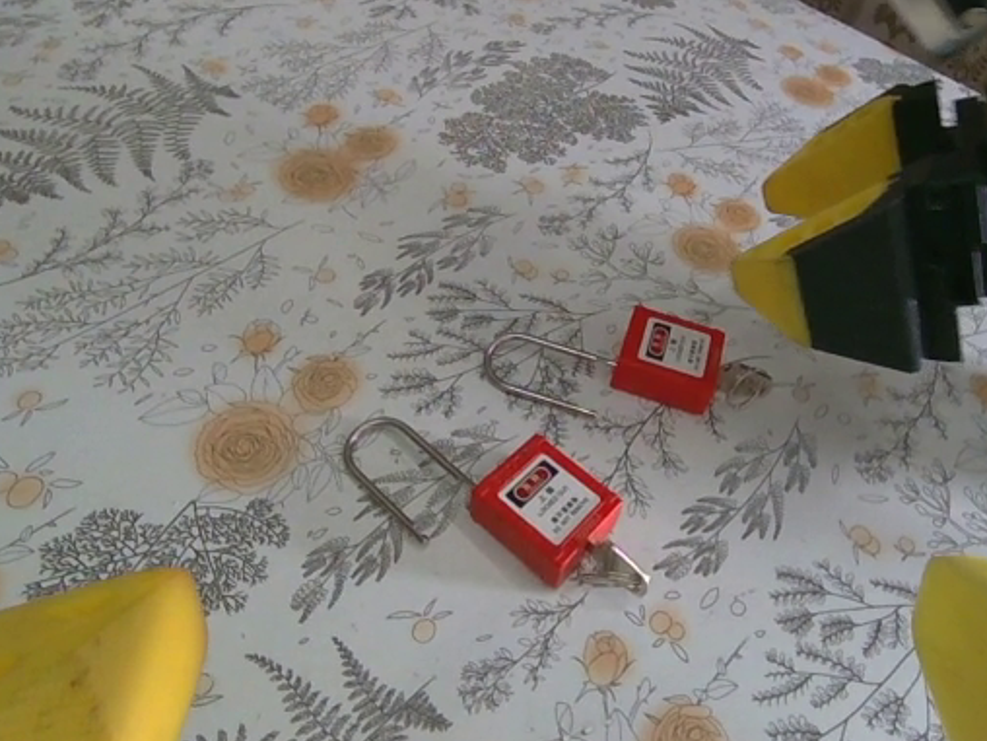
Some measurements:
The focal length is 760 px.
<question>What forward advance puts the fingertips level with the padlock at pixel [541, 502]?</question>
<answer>0.157 meters</answer>
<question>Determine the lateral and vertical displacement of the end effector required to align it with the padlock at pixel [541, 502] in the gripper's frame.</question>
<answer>Left: 0.004 meters, then down: 0.112 meters</answer>
